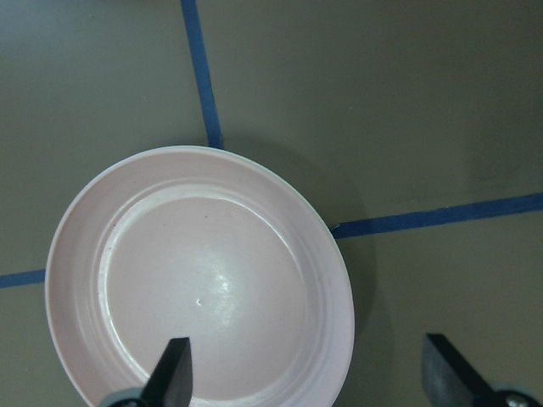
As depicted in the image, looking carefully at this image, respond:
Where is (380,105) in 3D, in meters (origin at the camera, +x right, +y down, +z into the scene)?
(0.064, -0.060, 0.236)

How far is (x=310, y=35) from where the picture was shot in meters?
0.24

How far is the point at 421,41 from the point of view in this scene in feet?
0.74

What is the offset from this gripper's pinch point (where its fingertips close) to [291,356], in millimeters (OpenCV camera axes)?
(-1, 42, 99)

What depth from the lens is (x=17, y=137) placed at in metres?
0.29

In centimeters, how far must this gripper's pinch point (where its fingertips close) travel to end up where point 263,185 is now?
10.1

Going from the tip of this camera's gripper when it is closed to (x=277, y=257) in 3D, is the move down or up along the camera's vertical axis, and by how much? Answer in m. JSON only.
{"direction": "up", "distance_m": 0.024}

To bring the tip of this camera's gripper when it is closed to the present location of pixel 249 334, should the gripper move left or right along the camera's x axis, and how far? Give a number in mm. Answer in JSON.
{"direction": "left", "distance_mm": 29}

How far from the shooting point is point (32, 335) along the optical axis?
1.023ft

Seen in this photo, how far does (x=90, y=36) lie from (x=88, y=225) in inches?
5.07

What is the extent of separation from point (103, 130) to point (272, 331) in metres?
0.18

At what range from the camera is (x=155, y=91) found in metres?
0.26

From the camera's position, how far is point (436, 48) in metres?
0.23

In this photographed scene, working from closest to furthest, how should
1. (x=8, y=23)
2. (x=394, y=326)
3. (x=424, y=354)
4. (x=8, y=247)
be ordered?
(x=424, y=354) → (x=394, y=326) → (x=8, y=23) → (x=8, y=247)

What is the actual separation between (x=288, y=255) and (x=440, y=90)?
13.4cm

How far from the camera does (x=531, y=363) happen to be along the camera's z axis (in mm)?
238

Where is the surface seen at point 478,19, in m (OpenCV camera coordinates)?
(0.115, -0.104, 0.219)

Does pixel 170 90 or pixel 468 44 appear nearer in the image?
pixel 468 44

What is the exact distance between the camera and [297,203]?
0.737ft

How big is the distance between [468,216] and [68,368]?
0.905 ft

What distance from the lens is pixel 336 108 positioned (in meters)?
0.24

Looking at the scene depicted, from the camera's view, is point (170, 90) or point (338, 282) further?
point (170, 90)

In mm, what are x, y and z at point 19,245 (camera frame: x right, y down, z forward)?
(-196, 31, 303)

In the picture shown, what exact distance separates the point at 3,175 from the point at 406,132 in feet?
0.96

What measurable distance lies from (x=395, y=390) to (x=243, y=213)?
15.3cm

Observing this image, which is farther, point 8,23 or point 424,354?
point 8,23

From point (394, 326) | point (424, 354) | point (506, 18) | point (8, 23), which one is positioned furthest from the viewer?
point (8, 23)
